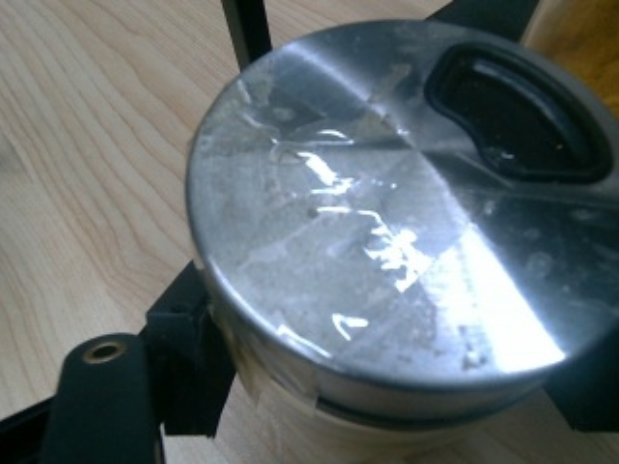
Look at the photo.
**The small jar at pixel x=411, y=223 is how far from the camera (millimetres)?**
54 mm

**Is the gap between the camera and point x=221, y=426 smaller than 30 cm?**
yep

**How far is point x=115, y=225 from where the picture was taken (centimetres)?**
19.3 cm

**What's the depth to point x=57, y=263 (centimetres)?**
18.5 cm

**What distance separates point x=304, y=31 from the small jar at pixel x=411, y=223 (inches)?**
9.4 in

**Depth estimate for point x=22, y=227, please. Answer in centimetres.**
19.5 cm

